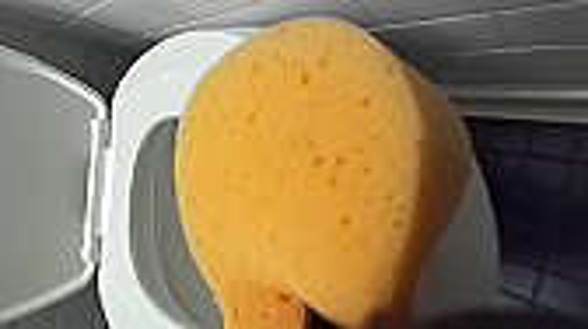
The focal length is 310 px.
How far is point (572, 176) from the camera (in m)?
0.423
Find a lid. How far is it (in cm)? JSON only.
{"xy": [54, 138], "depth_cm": 41.8}
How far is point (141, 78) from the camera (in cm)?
37.1
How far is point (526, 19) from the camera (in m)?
0.215
